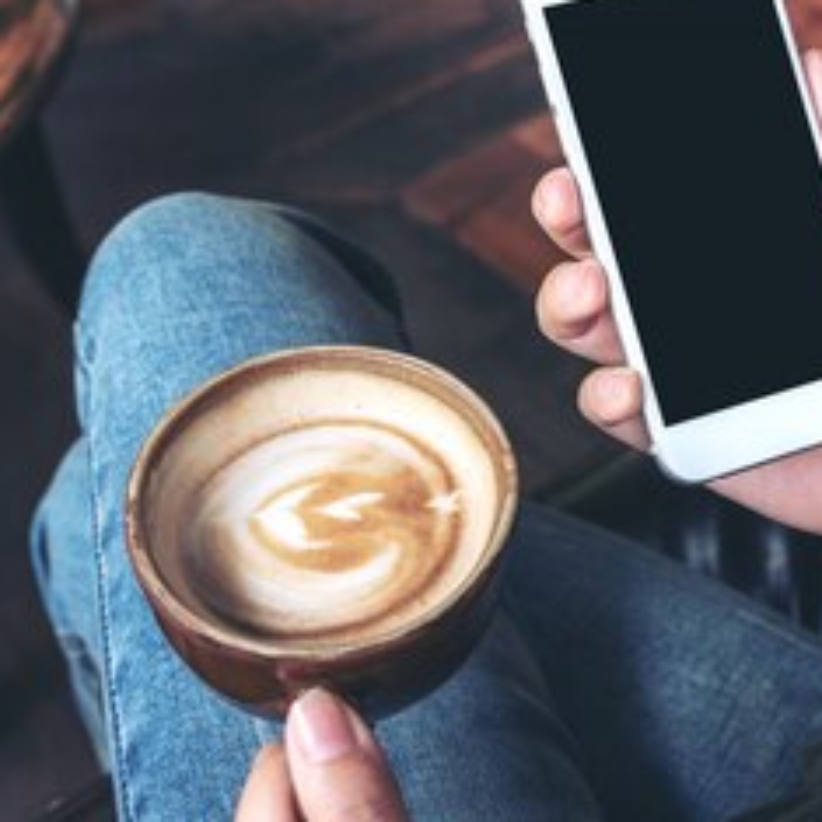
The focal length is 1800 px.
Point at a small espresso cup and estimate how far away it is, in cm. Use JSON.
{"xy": [323, 526], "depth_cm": 45.5}
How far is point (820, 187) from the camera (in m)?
0.571
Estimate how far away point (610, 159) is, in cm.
55.0
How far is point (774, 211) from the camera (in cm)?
56.5
